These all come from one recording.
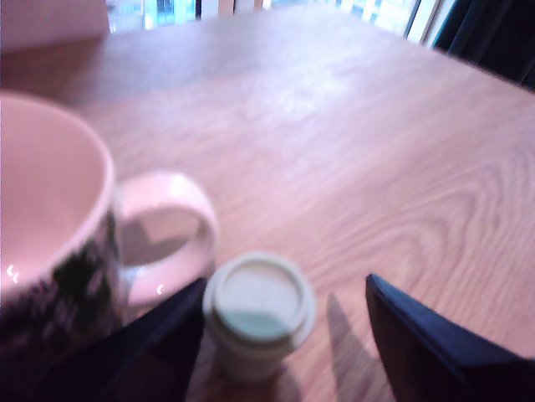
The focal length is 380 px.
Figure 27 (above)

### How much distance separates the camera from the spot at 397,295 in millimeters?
112 mm

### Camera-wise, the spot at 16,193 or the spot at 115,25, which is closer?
the spot at 16,193

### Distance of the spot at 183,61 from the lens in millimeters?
334 mm

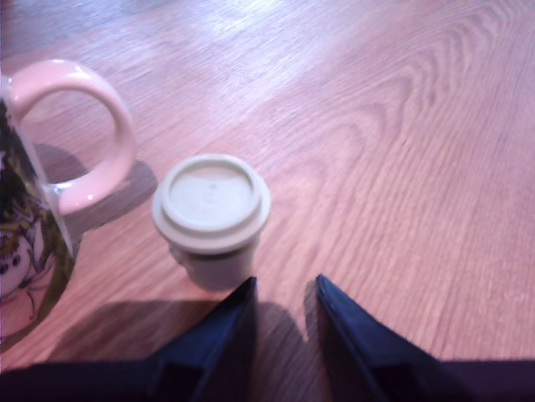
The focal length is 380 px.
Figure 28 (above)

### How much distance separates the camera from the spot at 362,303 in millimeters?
139 mm

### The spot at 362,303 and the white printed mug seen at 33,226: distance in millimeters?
110 mm

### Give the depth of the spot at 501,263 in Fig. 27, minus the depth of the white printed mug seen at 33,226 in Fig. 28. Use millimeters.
94 mm

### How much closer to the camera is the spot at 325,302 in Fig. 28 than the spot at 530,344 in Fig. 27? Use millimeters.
61 mm

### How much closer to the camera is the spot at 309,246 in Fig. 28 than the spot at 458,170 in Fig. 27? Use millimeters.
113 mm

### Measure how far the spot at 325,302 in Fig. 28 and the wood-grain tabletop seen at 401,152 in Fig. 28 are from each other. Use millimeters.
117 mm

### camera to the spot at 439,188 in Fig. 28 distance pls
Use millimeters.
180 mm

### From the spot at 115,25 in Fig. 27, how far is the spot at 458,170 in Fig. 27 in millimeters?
332 mm

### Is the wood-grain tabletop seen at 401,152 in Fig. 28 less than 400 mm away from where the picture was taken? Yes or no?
yes

